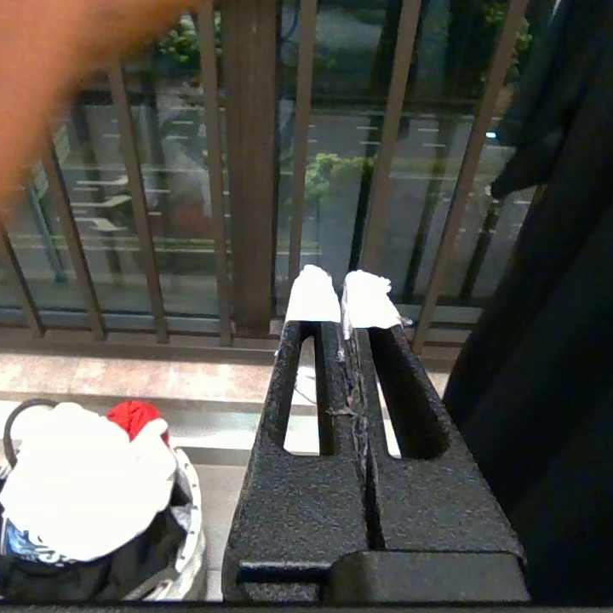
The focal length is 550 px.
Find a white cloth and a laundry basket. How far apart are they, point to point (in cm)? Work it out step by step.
White cloth: at (86, 490), depth ≈ 78.3 cm
Laundry basket: at (176, 584), depth ≈ 78.8 cm
Gap across the image ≈ 18.7 cm
Depth gap = 78.8 - 78.3 = 0.5 cm
Straight-line distance = sqrt(gap across the image^2 + depth gap^2) = sqrt(18.7^2 + 0.5^2) = 18.7 cm
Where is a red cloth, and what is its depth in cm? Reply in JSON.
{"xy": [131, 414], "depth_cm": 93.6}
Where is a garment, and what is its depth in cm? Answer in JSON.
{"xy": [101, 580], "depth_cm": 80.3}
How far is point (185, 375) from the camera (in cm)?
113.3
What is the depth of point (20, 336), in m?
1.128
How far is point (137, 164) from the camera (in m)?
0.851
